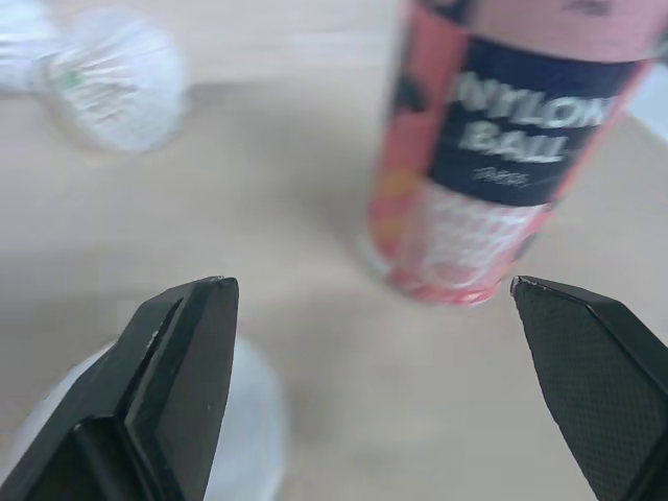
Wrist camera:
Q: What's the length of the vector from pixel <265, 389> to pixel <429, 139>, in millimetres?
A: Around 86 millimetres
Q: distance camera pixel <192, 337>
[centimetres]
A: Around 6.8 centimetres
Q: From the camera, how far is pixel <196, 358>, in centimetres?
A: Around 7.0 centimetres
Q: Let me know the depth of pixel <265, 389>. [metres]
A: Around 0.123 metres
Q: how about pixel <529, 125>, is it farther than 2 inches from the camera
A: Yes
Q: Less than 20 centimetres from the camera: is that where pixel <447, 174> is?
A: Yes
